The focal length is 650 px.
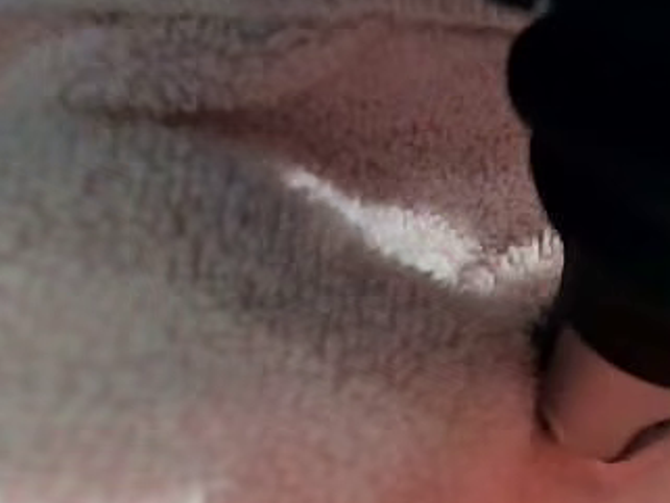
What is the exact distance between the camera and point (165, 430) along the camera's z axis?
12.4 centimetres

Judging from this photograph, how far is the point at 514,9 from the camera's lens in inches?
3.24

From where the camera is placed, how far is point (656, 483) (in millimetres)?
116

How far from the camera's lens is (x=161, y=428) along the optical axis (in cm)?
12.4

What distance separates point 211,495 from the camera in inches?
4.70

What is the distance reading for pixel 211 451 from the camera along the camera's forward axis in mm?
122

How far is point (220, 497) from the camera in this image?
0.119m

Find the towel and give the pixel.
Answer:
(149,305)

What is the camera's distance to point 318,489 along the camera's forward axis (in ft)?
0.382
